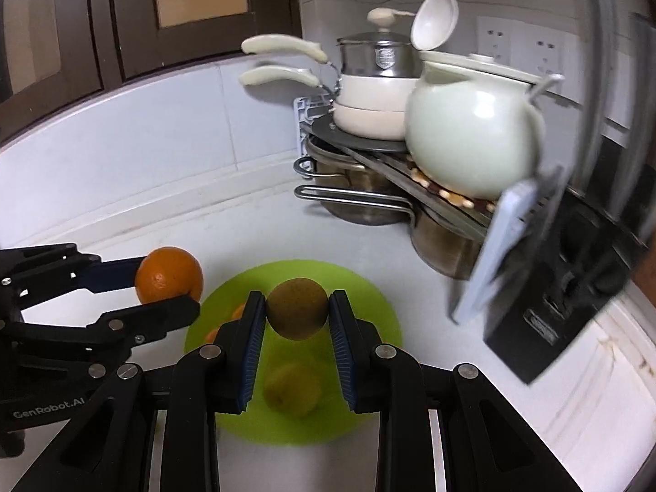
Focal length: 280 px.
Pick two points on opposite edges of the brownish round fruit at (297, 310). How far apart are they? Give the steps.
Real size ≈ 2.7 cm
Endpoints: (297, 278), (297, 340)
Size in the image = 340 - 278 = 62 px
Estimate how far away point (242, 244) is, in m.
0.414
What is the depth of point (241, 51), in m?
0.453
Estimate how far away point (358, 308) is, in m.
0.288
